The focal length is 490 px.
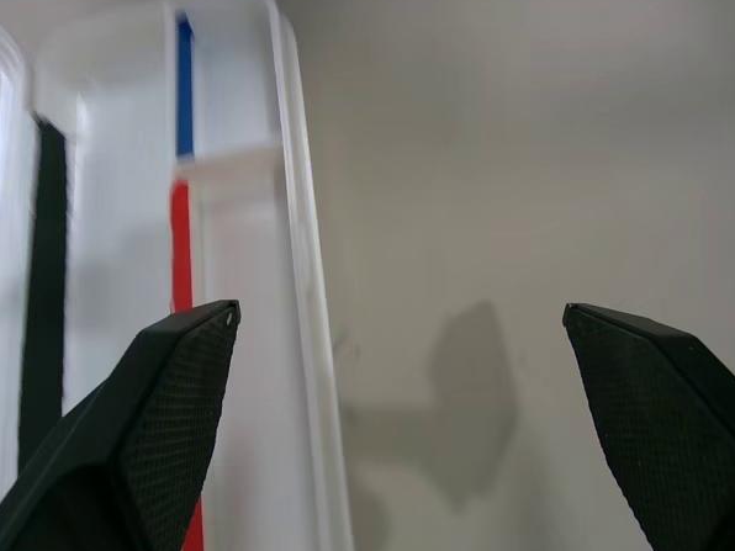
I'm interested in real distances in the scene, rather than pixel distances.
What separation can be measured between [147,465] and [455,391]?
8.9cm

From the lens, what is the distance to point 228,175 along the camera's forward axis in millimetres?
156

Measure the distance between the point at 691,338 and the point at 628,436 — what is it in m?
0.019

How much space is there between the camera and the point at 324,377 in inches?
4.92

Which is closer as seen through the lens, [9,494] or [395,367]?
[9,494]

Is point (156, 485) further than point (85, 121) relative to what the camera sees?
No

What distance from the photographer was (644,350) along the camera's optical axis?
74 mm

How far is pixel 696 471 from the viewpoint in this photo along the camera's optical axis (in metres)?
0.063

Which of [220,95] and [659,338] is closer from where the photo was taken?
[659,338]

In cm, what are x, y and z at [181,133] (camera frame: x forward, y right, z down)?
(16.3, -6.2, -4.8)

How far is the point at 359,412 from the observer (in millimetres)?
135

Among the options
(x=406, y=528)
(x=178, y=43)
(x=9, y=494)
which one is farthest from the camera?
(x=178, y=43)

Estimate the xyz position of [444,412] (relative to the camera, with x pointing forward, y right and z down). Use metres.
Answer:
(0.132, 0.021, 0.038)

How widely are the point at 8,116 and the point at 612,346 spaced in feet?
0.617

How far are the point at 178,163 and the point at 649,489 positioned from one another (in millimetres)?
153

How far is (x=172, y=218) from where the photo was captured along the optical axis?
15.2 cm

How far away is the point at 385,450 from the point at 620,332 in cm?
7.4

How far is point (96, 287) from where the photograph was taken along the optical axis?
0.501 feet

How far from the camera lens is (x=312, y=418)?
0.394 feet

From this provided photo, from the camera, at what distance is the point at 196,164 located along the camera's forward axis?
6.22 inches

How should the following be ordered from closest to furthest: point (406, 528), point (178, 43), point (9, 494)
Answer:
1. point (9, 494)
2. point (406, 528)
3. point (178, 43)

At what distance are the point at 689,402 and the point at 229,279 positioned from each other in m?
0.119

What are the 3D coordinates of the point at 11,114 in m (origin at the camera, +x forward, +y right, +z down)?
(0.159, -0.117, -0.053)
